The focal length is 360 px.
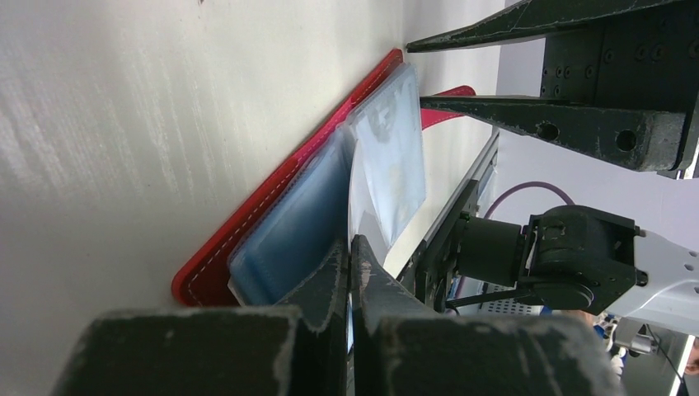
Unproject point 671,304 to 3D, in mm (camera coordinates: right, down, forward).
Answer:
(241, 81, 269)

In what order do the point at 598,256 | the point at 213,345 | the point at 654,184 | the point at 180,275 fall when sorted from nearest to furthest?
the point at 213,345 → the point at 180,275 → the point at 598,256 → the point at 654,184

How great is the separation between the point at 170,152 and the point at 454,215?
30.2cm

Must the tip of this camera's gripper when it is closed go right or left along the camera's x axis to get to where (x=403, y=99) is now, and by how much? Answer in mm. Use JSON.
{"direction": "right", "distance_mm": 27}

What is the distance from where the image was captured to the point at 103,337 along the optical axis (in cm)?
3.2

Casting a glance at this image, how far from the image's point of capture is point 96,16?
0.069 meters

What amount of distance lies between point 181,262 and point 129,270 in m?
0.014

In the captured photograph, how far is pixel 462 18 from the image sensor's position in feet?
0.958

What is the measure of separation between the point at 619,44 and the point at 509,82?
446 mm

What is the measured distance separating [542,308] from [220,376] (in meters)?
0.369

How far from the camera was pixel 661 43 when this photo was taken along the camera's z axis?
129mm

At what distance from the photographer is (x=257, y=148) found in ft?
0.369

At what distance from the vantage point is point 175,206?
0.297ft

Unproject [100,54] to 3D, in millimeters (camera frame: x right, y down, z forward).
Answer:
(-51, -29, 70)

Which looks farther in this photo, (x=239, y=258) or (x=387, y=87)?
(x=387, y=87)

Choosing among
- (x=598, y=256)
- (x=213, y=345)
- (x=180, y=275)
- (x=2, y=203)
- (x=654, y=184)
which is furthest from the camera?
(x=654, y=184)

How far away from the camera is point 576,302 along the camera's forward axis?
0.286 m

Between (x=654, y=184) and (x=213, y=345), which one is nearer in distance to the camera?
(x=213, y=345)

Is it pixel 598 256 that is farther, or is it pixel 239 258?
pixel 598 256

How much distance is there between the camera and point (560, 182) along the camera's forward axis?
1.938 feet

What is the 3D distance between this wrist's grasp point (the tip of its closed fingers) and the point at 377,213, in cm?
3.6

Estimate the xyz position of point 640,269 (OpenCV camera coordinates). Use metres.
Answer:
(0.221, 0.054, 0.273)

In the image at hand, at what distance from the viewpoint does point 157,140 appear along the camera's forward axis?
0.083 meters

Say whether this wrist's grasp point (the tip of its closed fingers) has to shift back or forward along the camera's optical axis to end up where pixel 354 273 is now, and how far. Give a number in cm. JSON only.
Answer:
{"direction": "back", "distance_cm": 4.8}

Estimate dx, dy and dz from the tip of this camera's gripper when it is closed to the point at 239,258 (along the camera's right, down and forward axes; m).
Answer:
(-0.032, -0.001, -0.044)

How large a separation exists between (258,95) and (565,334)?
10.1 cm

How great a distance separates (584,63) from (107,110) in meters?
0.193
